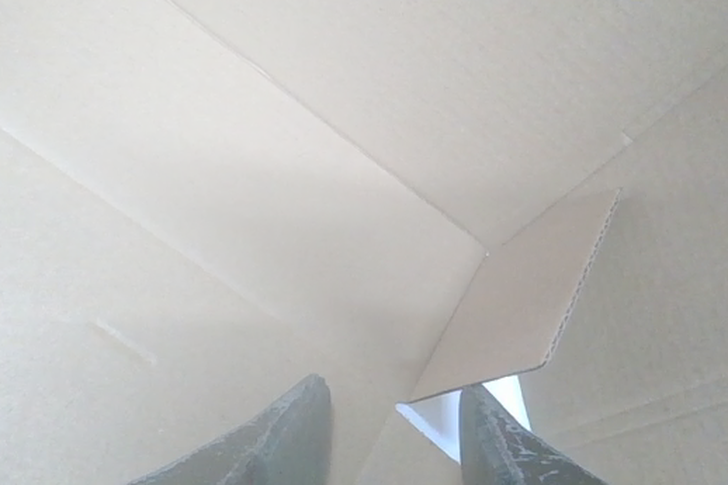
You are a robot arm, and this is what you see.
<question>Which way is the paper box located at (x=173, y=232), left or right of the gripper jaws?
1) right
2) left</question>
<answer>2</answer>
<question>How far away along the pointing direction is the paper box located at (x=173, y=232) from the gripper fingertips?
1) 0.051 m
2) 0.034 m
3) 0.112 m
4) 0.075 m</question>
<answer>4</answer>
